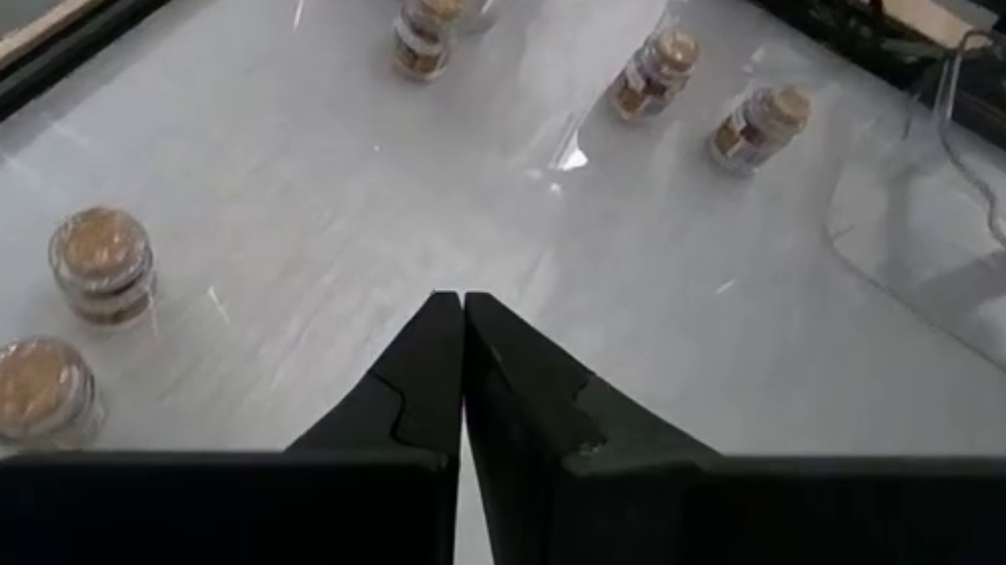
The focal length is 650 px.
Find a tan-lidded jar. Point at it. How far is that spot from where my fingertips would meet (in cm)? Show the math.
Where the fingertips would meet: at (467, 325), depth ~ 11.0 cm
Tan-lidded jar: at (766, 123), depth ~ 43.4 cm
Ahead = object depth - fingertip depth = 43.4 - 11.0 = 32.4 cm
Right of the fingertips ~ 23.2 cm
Down from the fingertips ~ -7.9 cm
Distance = sqrt(ahead**2 + right**2 + down**2) = sqrt(32.4**2 + 23.2**2 + (-7.9)**2) = 40.6 cm
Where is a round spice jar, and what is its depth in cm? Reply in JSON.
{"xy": [103, 249], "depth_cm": 26.5}
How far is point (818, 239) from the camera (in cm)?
45.4
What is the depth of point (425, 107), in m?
0.428
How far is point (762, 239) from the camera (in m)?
0.441
